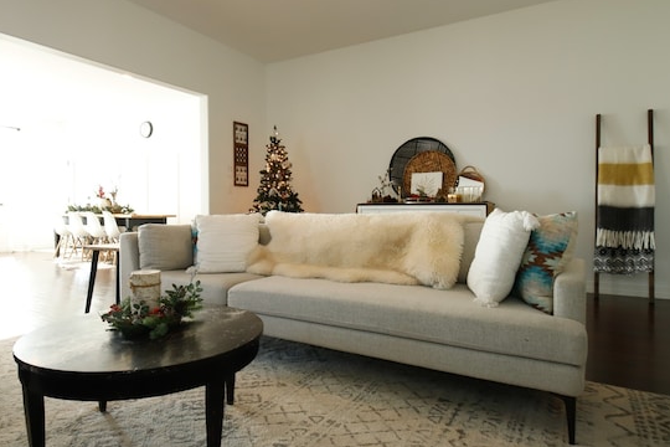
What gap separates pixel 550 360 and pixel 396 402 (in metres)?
0.65

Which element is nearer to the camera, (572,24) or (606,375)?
(606,375)

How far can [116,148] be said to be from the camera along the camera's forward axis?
828 centimetres

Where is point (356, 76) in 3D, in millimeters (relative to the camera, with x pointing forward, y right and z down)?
(5445, 288, -2021)

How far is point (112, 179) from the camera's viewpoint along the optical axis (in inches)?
329

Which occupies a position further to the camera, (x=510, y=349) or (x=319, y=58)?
(x=319, y=58)

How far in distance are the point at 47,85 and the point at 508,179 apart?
6896mm

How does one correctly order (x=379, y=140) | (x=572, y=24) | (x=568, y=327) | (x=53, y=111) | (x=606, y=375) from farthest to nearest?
(x=53, y=111) → (x=379, y=140) → (x=572, y=24) → (x=606, y=375) → (x=568, y=327)

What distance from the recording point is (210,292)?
2.36 m

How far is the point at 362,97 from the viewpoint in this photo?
5.41 m

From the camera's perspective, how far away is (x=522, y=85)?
4505 mm

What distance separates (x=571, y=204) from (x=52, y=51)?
17.4 ft

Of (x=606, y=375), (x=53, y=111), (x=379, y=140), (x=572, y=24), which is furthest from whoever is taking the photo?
(x=53, y=111)

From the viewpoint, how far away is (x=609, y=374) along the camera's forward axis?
2197 mm

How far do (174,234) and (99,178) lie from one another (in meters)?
7.11

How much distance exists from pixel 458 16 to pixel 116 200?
7.32 metres

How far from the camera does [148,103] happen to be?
7242mm

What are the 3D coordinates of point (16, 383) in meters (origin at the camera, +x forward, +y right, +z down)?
(1.92, -1.62, 0.81)

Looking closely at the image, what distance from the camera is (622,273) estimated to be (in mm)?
3969

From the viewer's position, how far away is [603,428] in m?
1.63

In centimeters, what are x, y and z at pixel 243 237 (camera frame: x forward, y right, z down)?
(278, -65, 10)

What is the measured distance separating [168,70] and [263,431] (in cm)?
426

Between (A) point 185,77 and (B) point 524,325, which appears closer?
(B) point 524,325
